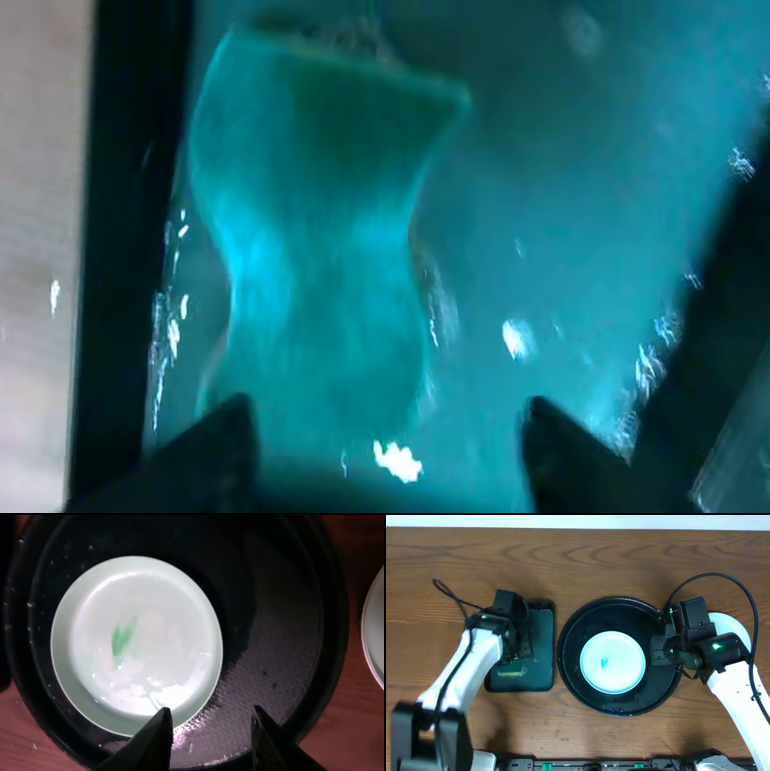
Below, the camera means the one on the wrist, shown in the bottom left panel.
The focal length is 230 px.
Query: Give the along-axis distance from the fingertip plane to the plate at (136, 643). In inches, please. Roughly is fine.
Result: 6 in from the fingertips.
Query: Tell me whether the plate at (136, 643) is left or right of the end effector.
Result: Left, that's it.
